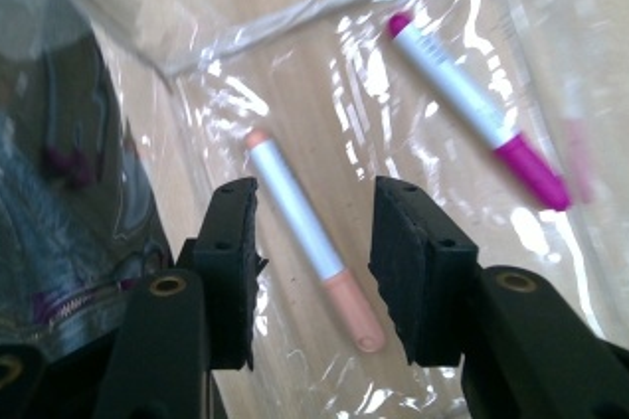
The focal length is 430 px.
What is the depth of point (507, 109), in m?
0.236
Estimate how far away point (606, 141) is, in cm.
23.2
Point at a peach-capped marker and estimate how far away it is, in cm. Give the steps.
Position in the image: (309, 238)
Opposite edges: (252, 131), (377, 351)
Size in the image = sqrt((377 - 252)^2 + (351 - 131)^2) = 253 px
True size ≈ 14.2 cm
Distance = focal length * true size / size in the image = 430 * 14.2 / 253 = 24.1 cm
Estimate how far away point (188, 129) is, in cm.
25.0
